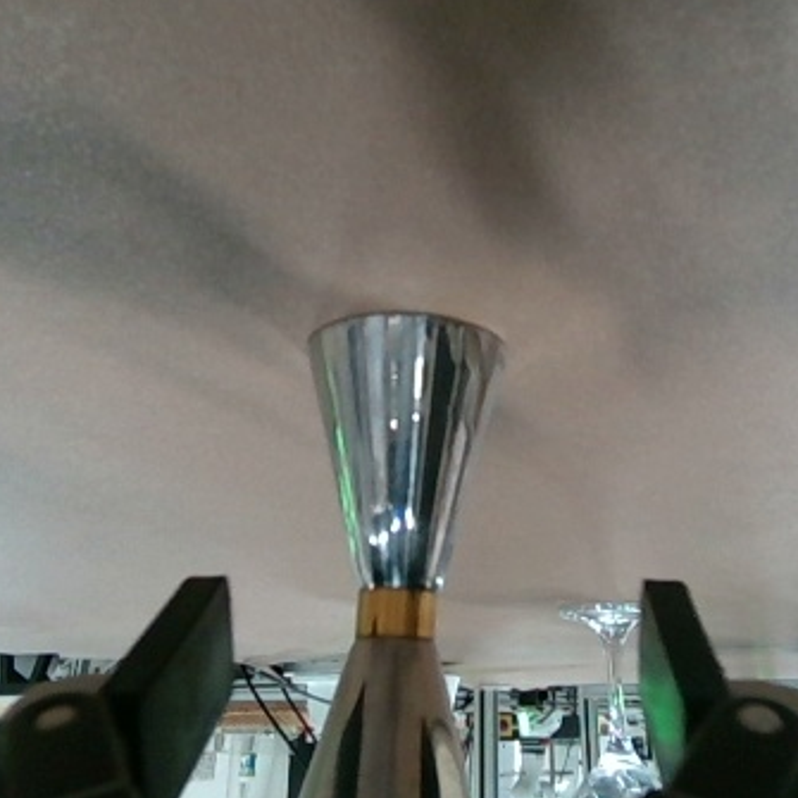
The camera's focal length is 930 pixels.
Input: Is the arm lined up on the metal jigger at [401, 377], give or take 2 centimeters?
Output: No.
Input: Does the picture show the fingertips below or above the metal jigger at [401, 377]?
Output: Below.
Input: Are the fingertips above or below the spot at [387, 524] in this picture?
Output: Below.
